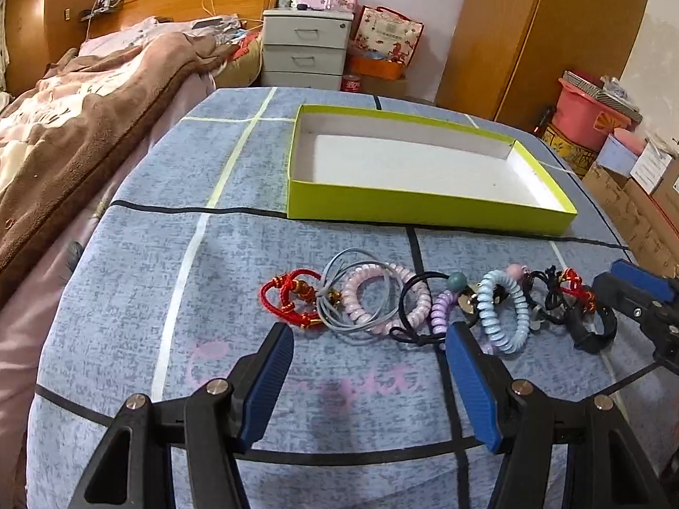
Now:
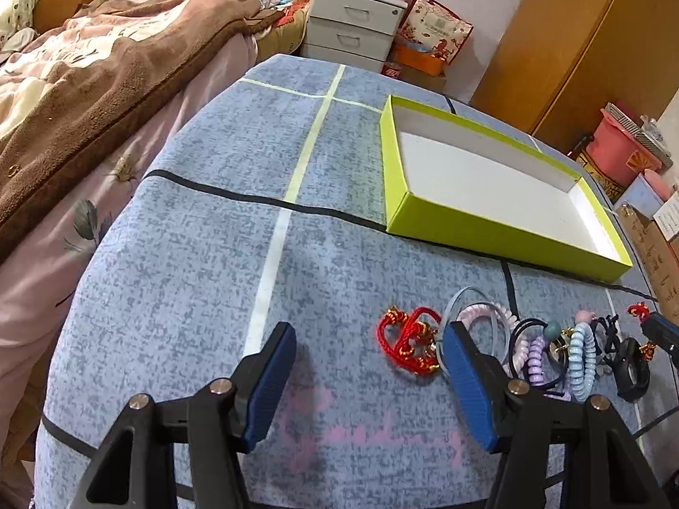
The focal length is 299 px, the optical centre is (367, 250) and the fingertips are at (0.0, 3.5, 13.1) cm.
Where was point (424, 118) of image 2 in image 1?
[339, 119]
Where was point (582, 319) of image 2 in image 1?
[510, 272]
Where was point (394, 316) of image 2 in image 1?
[278, 280]
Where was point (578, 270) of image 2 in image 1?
[511, 227]
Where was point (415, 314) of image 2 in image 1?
[292, 275]
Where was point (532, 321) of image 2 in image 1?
[430, 274]
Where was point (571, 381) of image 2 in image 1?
[486, 331]
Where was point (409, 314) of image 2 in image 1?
[288, 276]
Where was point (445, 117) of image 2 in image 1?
[362, 114]
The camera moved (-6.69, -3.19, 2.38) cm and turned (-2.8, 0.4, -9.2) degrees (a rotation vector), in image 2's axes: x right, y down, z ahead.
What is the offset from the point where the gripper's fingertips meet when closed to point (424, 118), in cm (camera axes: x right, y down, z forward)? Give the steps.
In image 1: (339, 119)
Lens distortion: too large to triangulate
Depth by eye: about 27.2 cm
Right of the camera: about 5.6 cm
Down from the camera: about -13.1 cm
Offset = (right, down, depth) - fingertips = (5.6, -13.1, 27.2) - (0.0, 3.5, 13.1) = (5.6, -16.6, 14.1) cm
Between the fingers? no
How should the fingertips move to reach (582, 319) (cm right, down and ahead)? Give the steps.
In image 1: (510, 272)
Lens distortion: too large to triangulate
Depth by eye: about 18.8 cm
Right of the camera: about 17.0 cm
Down from the camera: about 5.5 cm
Offset = (right, down, depth) - fingertips = (17.0, 5.5, 18.8) - (0.0, 3.5, 13.1) = (17.0, 2.0, 5.7) cm
Between the fingers? no
